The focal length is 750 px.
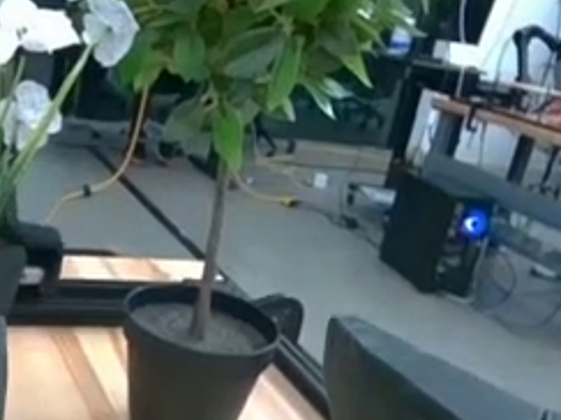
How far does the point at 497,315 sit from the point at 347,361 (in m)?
3.767

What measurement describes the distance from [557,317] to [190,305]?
10.957ft

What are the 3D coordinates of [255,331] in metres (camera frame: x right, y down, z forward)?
(-0.022, 0.095, 0.601)

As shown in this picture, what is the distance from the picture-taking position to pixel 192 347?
52.6cm

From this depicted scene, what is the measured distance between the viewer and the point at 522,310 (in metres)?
3.726

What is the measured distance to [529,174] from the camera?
13.301 feet

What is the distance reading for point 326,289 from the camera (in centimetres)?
354.8

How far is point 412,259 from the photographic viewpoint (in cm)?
388.8

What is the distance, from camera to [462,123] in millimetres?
4099

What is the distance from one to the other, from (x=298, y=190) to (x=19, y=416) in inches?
178.73

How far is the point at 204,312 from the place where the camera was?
56.8cm

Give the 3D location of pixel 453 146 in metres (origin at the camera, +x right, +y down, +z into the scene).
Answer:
(0.864, -0.328, 4.204)

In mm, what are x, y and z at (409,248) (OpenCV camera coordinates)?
(604, 189, 3912)

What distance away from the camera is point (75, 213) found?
3579mm

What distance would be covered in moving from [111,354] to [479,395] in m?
0.636

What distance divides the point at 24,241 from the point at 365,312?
9.845 feet

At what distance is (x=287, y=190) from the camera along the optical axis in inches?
198.31
